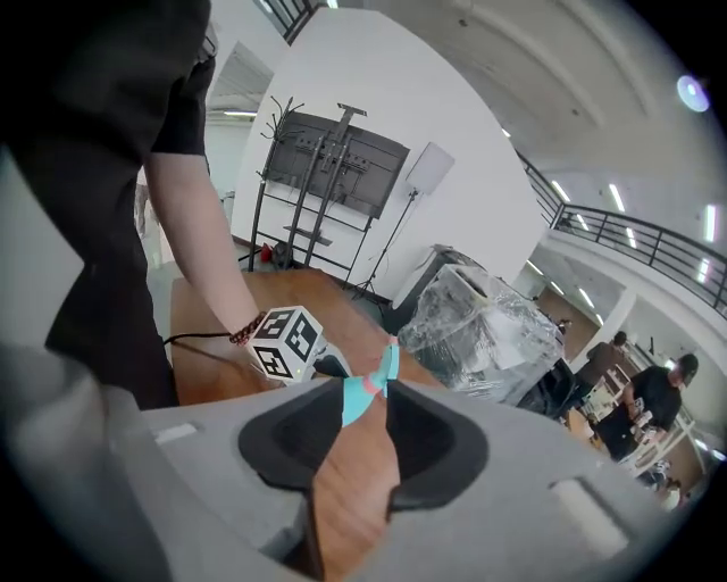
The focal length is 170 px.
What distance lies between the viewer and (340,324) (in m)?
0.541

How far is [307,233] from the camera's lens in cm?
150.9

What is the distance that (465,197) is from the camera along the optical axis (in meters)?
1.417

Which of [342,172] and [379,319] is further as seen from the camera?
[379,319]

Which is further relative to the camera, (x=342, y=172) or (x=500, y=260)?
(x=500, y=260)

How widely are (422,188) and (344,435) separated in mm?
1634

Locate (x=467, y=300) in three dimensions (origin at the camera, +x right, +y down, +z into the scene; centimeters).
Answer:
(35.5, 3.0, 54.7)

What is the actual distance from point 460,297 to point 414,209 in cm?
120.2

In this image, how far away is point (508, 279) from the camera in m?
1.876

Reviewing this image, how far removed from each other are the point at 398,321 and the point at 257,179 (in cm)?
212.6

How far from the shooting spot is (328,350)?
0.297 m

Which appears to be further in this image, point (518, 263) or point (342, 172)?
point (518, 263)

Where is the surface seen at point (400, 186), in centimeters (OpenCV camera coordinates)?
(31.2, -94.4, 138.6)

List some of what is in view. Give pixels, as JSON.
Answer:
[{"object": "bottle", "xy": [381, 381]}]

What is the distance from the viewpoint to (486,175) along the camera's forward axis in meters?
1.301

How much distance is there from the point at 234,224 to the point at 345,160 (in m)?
1.577

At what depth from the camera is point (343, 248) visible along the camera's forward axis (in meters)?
1.691

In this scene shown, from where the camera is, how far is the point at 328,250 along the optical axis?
170.7 cm
